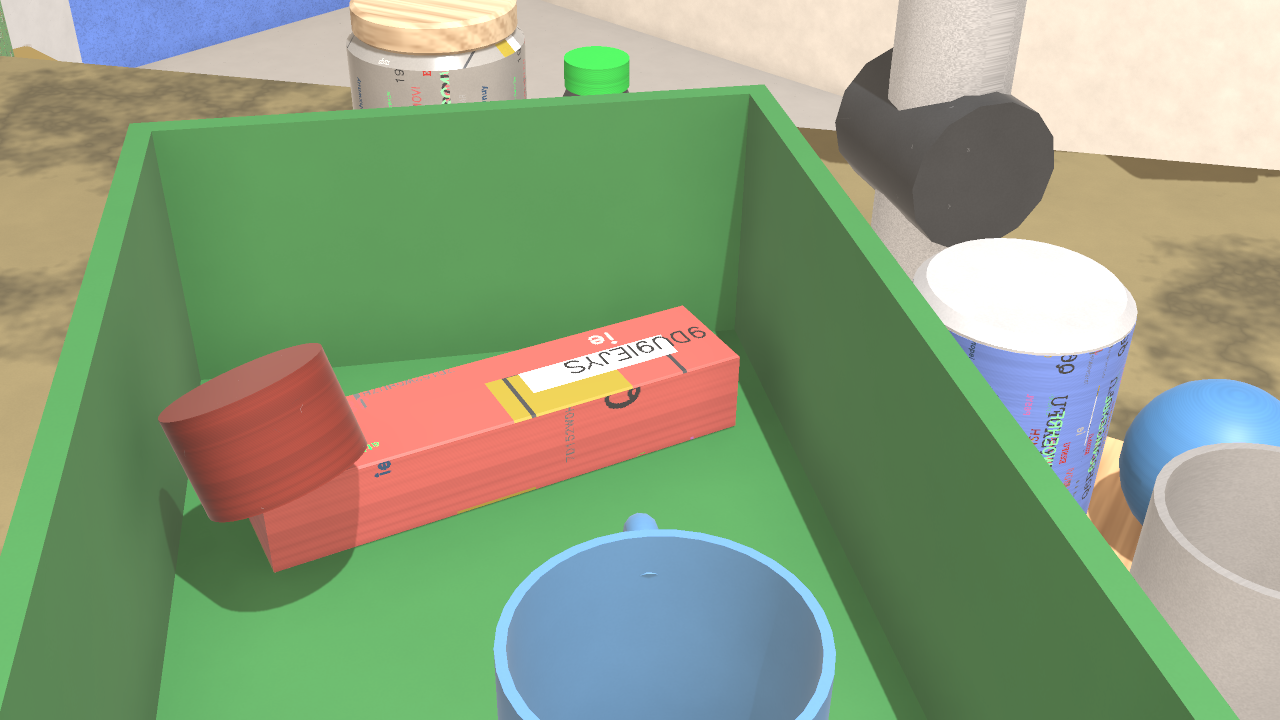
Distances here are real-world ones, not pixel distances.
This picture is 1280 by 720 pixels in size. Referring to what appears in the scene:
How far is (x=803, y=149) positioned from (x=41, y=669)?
0.327 m

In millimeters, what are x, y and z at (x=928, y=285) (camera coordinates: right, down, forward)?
(97, -25, 446)

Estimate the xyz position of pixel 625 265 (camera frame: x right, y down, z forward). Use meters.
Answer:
(-0.006, -0.042, 0.593)

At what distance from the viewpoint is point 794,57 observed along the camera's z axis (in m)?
3.424

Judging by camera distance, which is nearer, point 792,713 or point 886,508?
point 792,713

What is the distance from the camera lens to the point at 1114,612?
303mm

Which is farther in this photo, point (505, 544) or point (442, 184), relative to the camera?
point (442, 184)

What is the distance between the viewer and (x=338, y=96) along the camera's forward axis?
867 mm

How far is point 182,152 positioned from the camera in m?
0.525

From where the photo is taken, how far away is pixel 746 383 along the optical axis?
0.586 metres

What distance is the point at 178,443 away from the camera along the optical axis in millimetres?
421

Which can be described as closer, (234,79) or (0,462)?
(0,462)

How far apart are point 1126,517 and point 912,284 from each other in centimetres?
16.2

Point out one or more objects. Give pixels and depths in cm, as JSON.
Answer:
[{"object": "mug", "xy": [663, 634], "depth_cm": 38.3}]

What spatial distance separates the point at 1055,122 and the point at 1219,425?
2704 millimetres

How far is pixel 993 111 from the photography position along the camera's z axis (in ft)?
1.720

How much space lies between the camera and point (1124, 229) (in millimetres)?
725

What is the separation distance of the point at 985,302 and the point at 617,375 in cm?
15.3
